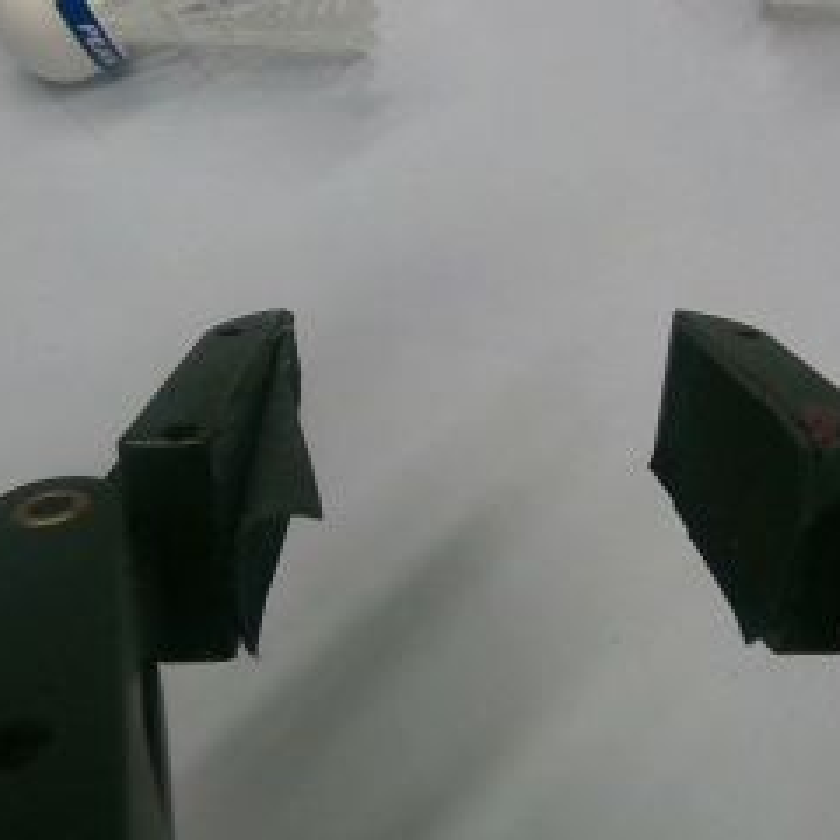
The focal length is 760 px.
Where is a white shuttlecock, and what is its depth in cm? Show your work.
Position in the image: (71, 40)
Edges: (1, 42), (372, 42)
Size in pixels = 372 − 1 = 371 px
Real size ≈ 8.4 cm
Depth = focal length × real size / size in pixels = 760 × 8.4 / 371 = 17.2 cm
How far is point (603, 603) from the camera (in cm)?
14.7
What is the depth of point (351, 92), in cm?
18.8
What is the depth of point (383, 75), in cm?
19.1
